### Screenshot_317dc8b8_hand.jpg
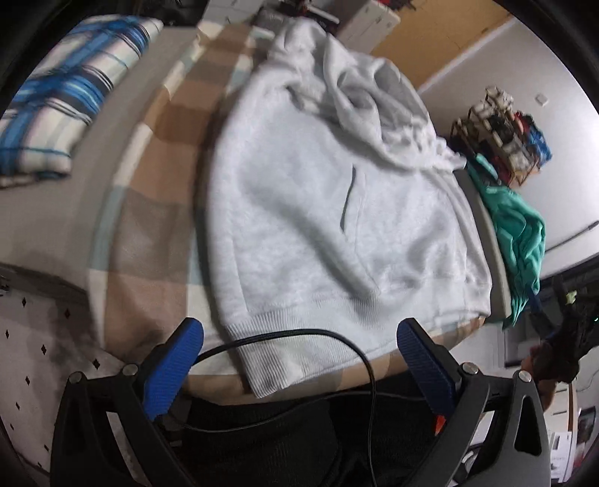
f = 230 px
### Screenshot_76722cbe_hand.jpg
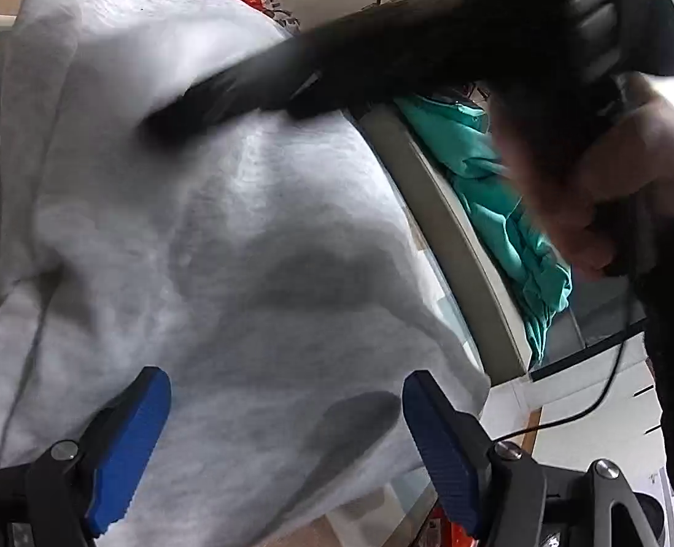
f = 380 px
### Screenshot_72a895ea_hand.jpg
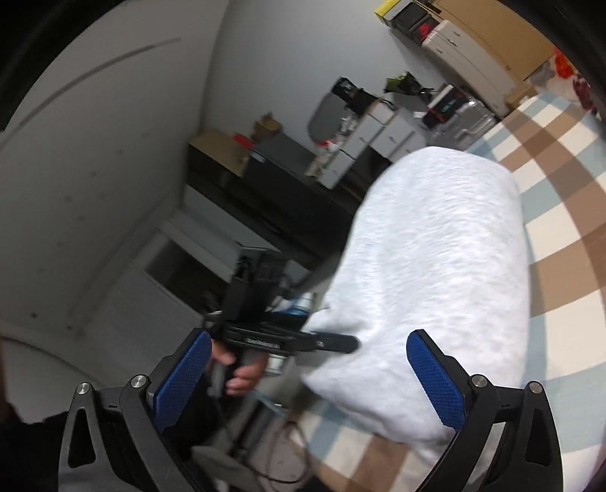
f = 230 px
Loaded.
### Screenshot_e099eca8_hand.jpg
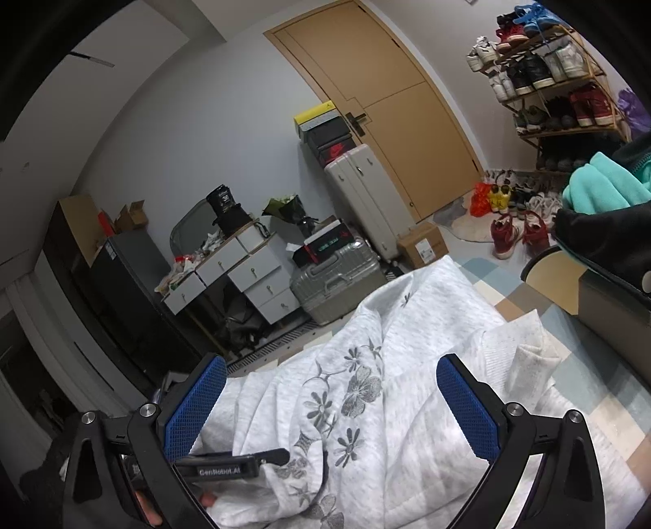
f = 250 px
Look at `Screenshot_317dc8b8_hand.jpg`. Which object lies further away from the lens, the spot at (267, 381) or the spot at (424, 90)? the spot at (424, 90)
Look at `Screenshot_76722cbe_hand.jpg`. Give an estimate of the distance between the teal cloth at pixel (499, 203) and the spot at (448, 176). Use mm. They're about 97 mm apart.
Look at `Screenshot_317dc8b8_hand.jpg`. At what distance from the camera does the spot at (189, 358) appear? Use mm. Roughly 90 mm.
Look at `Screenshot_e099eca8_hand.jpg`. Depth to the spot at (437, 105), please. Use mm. 1473 mm or so.
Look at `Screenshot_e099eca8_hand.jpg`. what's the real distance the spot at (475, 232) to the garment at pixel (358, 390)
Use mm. Close to 1326 mm.
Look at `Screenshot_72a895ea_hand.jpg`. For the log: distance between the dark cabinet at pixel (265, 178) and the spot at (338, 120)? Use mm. Roughly 881 mm in a straight line.
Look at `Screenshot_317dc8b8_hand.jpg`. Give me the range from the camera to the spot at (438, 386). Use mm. About 64 mm from the camera.
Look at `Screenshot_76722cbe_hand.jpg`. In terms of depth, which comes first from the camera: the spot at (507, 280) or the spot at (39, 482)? The spot at (39, 482) is closer.
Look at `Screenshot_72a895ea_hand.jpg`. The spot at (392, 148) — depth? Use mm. The spot at (392, 148) sits about 1425 mm away.
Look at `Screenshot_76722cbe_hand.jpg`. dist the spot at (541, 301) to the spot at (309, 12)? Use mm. My estimate is 2060 mm.
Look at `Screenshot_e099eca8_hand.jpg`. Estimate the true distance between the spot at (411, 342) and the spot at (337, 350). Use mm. approx 82 mm
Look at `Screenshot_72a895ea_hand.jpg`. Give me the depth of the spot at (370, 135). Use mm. 1427 mm from the camera.
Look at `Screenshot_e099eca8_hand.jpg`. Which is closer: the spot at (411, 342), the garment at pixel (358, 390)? It looks like the garment at pixel (358, 390) is nearer.
